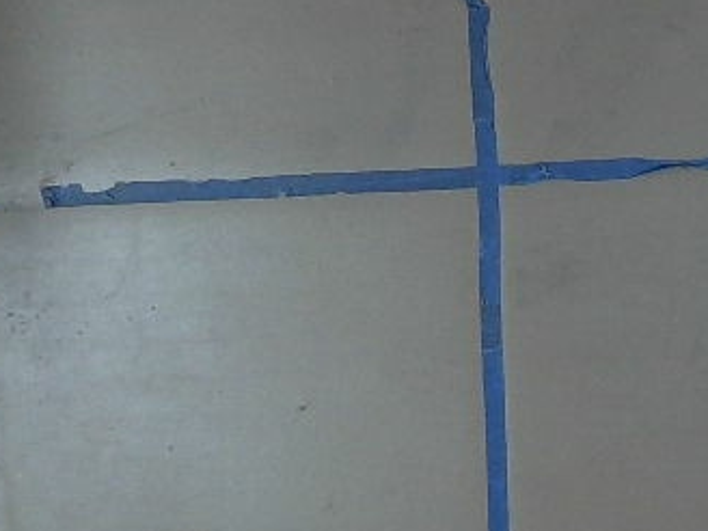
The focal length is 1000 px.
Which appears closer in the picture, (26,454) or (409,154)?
(409,154)

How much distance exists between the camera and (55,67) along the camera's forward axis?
0.47 meters

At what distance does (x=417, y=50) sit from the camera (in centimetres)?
45.1

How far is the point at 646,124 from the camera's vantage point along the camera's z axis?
17.72 inches

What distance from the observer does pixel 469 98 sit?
45.4 centimetres

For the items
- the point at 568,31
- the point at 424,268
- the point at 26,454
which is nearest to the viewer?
the point at 568,31

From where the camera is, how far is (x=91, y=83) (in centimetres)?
46.7

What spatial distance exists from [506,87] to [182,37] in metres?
0.15

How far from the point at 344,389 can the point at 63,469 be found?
14.6 cm

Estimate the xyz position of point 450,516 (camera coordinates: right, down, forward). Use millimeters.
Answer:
(48, 125, 503)

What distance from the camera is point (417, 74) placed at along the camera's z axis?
0.45 meters

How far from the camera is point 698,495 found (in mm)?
490

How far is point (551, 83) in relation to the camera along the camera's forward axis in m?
0.45

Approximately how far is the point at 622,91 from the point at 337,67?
5.19 inches

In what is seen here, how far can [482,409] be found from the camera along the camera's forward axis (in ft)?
1.60

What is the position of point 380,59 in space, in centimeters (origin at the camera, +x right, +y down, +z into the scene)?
(1.2, -9.5, 45.4)

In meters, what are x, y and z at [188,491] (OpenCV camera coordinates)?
(-0.081, 0.111, 0.511)

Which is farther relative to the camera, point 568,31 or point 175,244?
point 175,244

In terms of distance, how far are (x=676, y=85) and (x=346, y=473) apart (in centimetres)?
24.6

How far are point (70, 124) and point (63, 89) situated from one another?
0.053ft

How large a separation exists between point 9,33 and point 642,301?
320 millimetres

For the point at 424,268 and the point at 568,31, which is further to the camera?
the point at 424,268

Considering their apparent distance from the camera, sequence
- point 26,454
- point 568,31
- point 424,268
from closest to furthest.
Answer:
point 568,31 → point 424,268 → point 26,454
